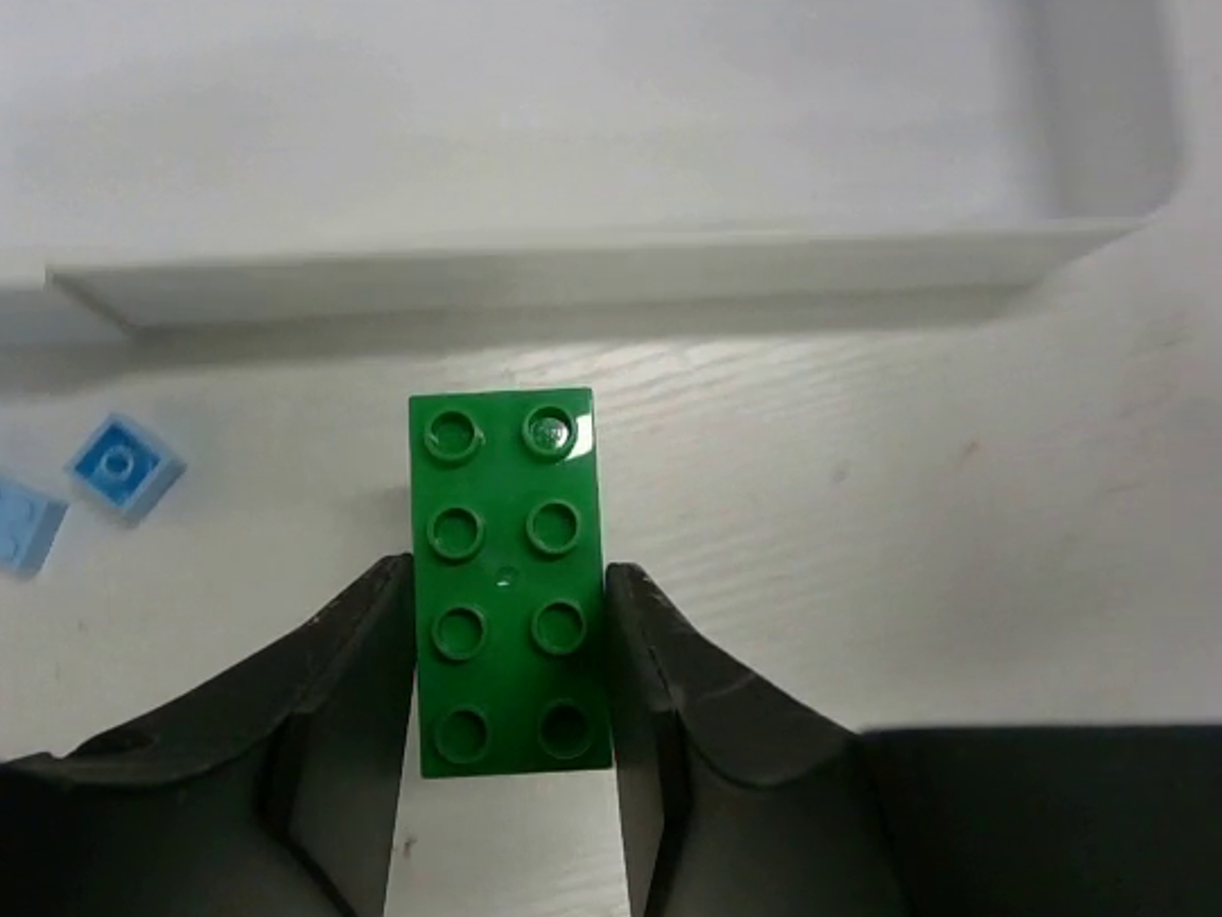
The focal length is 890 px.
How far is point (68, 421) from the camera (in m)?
0.192
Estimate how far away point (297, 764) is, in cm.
7.6
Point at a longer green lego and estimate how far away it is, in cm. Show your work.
Position in the image: (502, 461)
Endpoints: (499, 394), (517, 771)
Size in the image = √((517 − 499)² + (771 − 394)²) = 377 px
Actual size ≈ 6.1 cm
Depth = focal length × actual size ÷ size in the image = 890 × 6.1 ÷ 377 = 14.4 cm
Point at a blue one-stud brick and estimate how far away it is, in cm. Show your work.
Position in the image: (120, 466)
Endpoints: (89, 438), (159, 496)
Size in the image = √((159 − 89)² + (496 − 438)²) = 91 px
Actual size ≈ 1.8 cm
Depth = focal length × actual size ÷ size in the image = 890 × 1.8 ÷ 91 = 17.6 cm
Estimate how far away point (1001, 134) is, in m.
0.215
